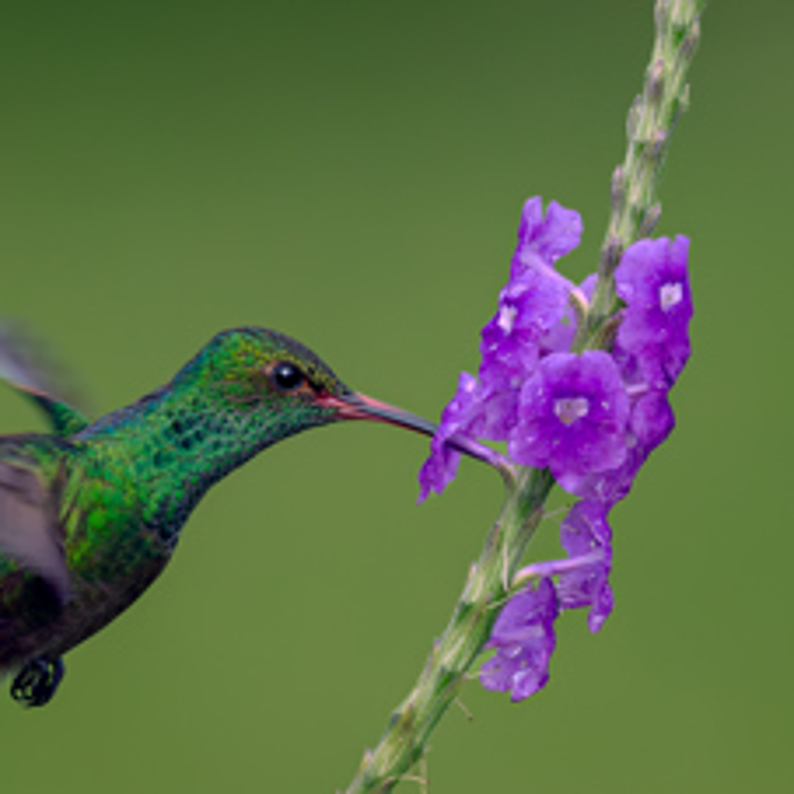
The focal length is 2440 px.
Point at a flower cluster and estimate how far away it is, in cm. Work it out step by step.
Pixel: (568, 417)
Edge pixels: (522, 697), (578, 215)
Apparent size = sqrt((578 - 522)^2 + (697 - 215)^2) = 485 px
Actual size ≈ 5.9 cm
Depth = focal length * actual size / apparent size = 2440 * 5.9 / 485 = 29.7 cm
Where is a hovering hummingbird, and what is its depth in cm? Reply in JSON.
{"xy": [71, 512], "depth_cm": 34.8}
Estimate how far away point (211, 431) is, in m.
0.35
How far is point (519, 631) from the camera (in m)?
0.32
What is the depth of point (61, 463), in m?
0.35
